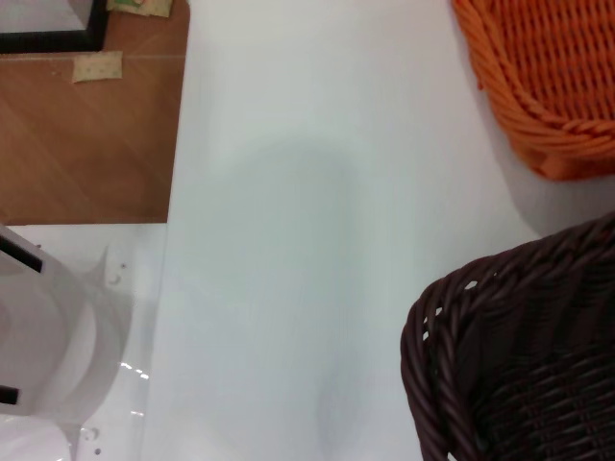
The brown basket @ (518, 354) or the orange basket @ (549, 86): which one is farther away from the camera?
orange basket
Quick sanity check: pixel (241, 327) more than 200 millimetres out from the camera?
Yep
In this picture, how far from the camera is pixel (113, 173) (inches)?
47.0
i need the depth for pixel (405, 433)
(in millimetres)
278
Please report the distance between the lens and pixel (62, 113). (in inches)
49.4
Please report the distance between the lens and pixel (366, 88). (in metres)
0.348
